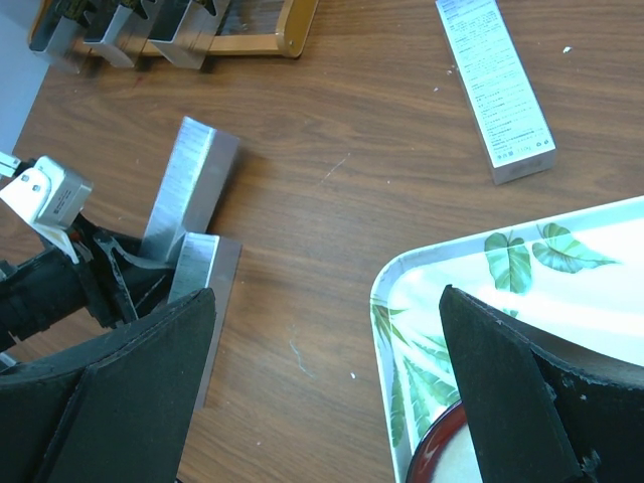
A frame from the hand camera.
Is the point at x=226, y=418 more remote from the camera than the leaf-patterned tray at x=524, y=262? Yes
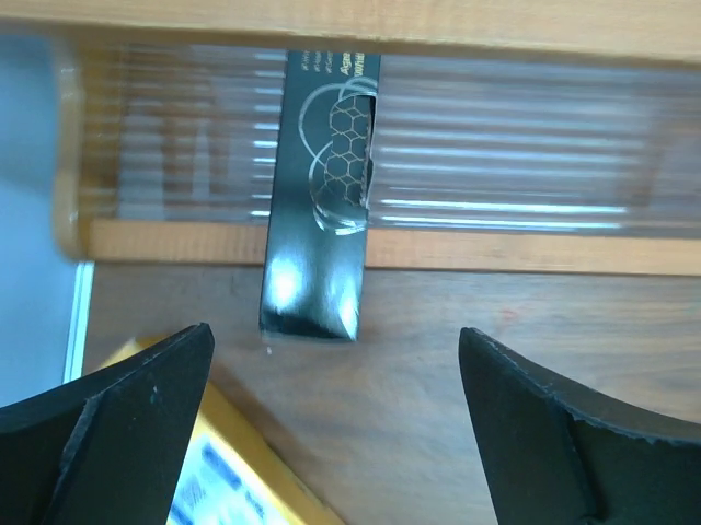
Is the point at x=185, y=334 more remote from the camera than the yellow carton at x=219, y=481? No
